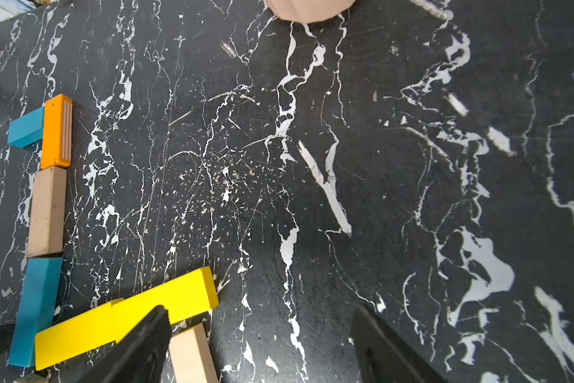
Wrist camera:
The straight-line distance between the gripper tips and the pink pot located at <311, 1> is 22 centimetres.
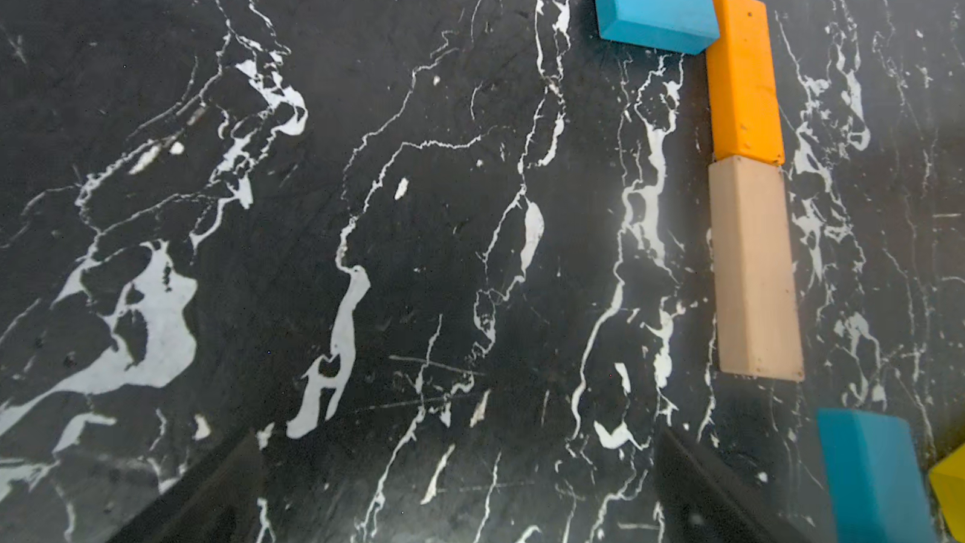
The straight-line distance between the gripper tips and the teal head block located at <654, 8> is 20 centimetres.
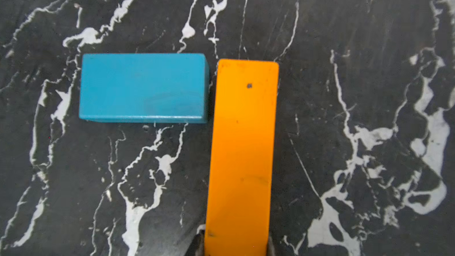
The straight-line distance between the gripper tips and the orange block located at <242, 161> is 4 centimetres.
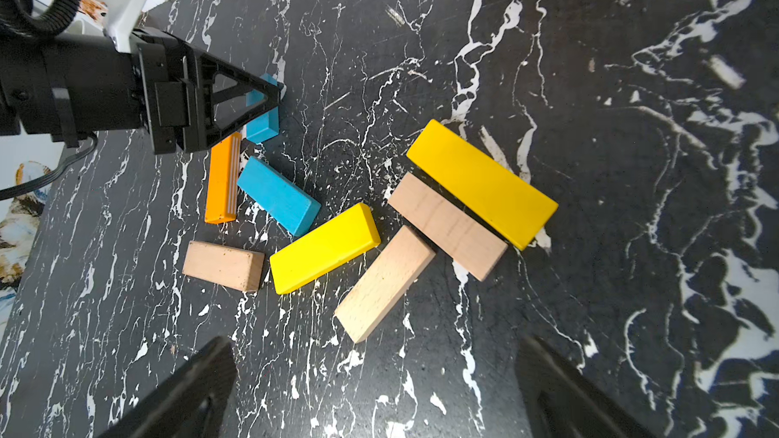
The straight-line distance between the gripper tips and the longer teal block located at <278, 195> is 18 centimetres.
